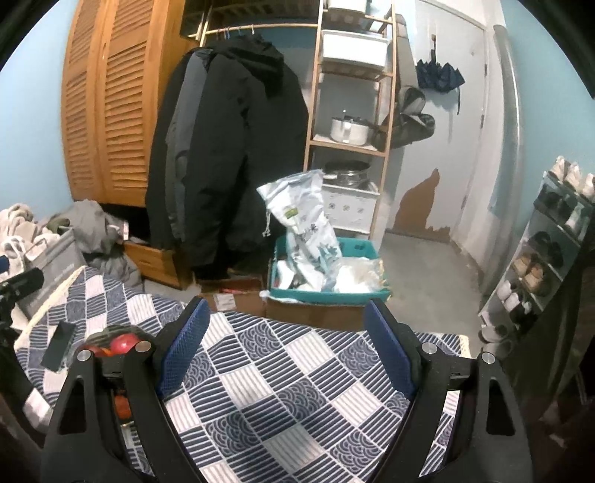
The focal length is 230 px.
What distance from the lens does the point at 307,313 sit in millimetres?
646

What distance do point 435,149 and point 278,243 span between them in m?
1.38

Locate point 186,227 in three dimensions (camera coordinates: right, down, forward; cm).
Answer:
(-30.9, -3.8, 65.6)

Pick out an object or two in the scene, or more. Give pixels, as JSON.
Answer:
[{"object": "dark phone", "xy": [58, 351]}]

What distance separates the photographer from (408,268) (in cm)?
133.5

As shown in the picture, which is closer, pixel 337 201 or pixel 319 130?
pixel 337 201

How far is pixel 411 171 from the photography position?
143.0cm

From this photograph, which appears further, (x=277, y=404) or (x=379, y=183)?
(x=379, y=183)

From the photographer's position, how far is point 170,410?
0.28 m

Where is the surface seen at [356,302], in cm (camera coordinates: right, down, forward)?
(19.7, 17.6, 61.8)

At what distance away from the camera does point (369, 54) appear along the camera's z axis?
0.53m

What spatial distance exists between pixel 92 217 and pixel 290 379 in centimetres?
95.5

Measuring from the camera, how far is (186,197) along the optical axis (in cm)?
61.5

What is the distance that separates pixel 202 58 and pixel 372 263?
2.686 ft

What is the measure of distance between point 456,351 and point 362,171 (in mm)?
726

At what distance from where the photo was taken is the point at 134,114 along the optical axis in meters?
0.60

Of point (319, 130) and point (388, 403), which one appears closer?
point (388, 403)

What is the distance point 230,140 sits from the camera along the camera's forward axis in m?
0.58
